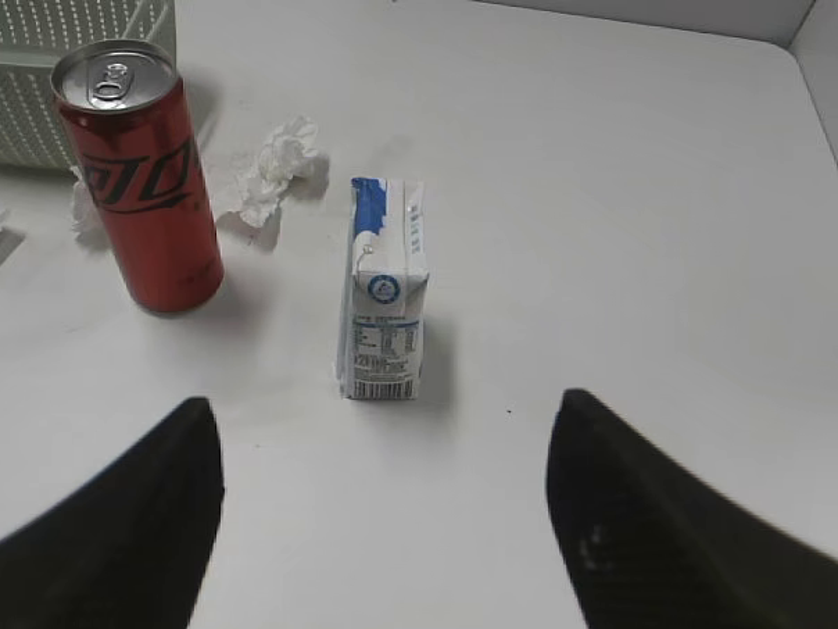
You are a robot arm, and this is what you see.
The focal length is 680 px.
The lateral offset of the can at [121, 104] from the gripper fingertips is 11cm to the left.
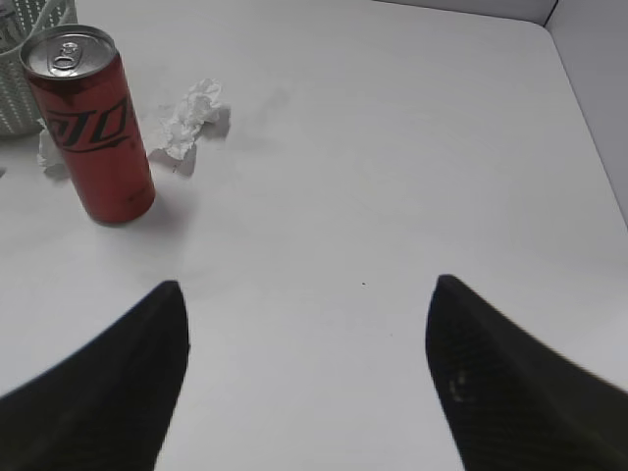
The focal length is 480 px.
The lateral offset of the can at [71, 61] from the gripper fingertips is 13cm to the left.
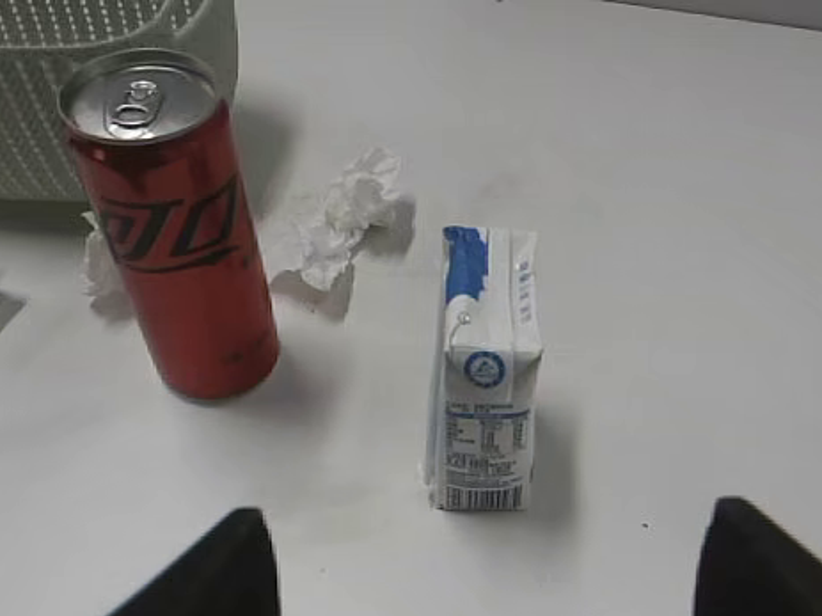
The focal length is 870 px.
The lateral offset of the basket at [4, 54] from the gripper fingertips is 20cm to the left.
